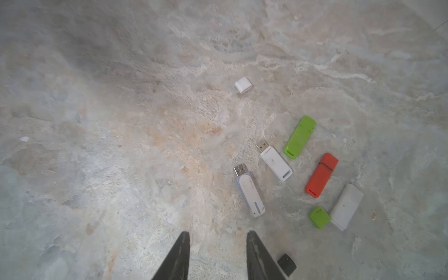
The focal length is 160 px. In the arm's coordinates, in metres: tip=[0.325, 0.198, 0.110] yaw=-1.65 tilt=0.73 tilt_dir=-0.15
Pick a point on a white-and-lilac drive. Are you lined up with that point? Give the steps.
White-and-lilac drive: at (250, 193)
Going straight down, the gripper lands at: (213, 215)
Gap right in the image ≈ 0.042 m
Gap up in the image ≈ 0.024 m
Image right, in the arm's axes = (cos(yaw), sin(yaw)) = (cos(-1.65), sin(-1.65)) = (-0.079, -0.997)
Image up, in the arm's axes = (-sin(yaw), cos(yaw)) = (0.997, -0.079)
Move = gap right × image right + gap up × image up = 0.042 × (-0.079, -0.997) + 0.024 × (0.997, -0.079) = (0.021, -0.044) m
Target = tip + move = (0.325, 0.198) + (0.021, -0.044) = (0.346, 0.154) m
Distance to move = √(0.021² + (-0.044)²) = 0.049 m
Lined up (within 0.02 m)? 0.049 ≥ 0.02, so no
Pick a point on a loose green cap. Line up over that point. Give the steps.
Loose green cap: at (319, 217)
Going straight down, the gripper lands at: (213, 215)
Gap right in the image ≈ 0.128 m
Gap up in the image ≈ -0.001 m
Image right, in the arm's axes = (cos(yaw), sin(yaw)) = (cos(-1.65), sin(-1.65)) = (-0.079, -0.997)
Image up, in the arm's axes = (-sin(yaw), cos(yaw)) = (0.997, -0.079)
Move = gap right × image right + gap up × image up = 0.128 × (-0.079, -0.997) + (-0.001) × (0.997, -0.079) = (-0.011, -0.128) m
Target = tip + move = (0.325, 0.198) + (-0.011, -0.128) = (0.314, 0.070) m
Distance to move = √((-0.011)² + (-0.128)²) = 0.128 m
Lined up to begin with (within 0.02 m)? 0.128 ≥ 0.02, so no
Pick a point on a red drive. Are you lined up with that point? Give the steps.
Red drive: at (321, 175)
Going straight down, the gripper lands at: (213, 215)
Gap right in the image ≈ 0.137 m
Gap up in the image ≈ 0.046 m
Image right, in the arm's axes = (cos(yaw), sin(yaw)) = (cos(-1.65), sin(-1.65)) = (-0.079, -0.997)
Image up, in the arm's axes = (-sin(yaw), cos(yaw)) = (0.997, -0.079)
Move = gap right × image right + gap up × image up = 0.137 × (-0.079, -0.997) + 0.046 × (0.997, -0.079) = (0.035, -0.140) m
Target = tip + move = (0.325, 0.198) + (0.035, -0.140) = (0.360, 0.058) m
Distance to move = √(0.035² + (-0.140)²) = 0.144 m
Lined up (within 0.02 m)? 0.144 ≥ 0.02, so no
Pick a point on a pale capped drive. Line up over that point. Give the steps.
Pale capped drive: at (346, 206)
Going straight down, the gripper lands at: (213, 215)
Gap right in the image ≈ 0.169 m
Gap up in the image ≈ 0.011 m
Image right, in the arm's axes = (cos(yaw), sin(yaw)) = (cos(-1.65), sin(-1.65)) = (-0.079, -0.997)
Image up, in the arm's axes = (-sin(yaw), cos(yaw)) = (0.997, -0.079)
Move = gap right × image right + gap up × image up = 0.169 × (-0.079, -0.997) + 0.011 × (0.997, -0.079) = (-0.002, -0.169) m
Target = tip + move = (0.325, 0.198) + (-0.002, -0.169) = (0.323, 0.029) m
Distance to move = √((-0.002)² + (-0.169)²) = 0.169 m
Lined up to begin with (within 0.02 m)? 0.169 ≥ 0.02, so no
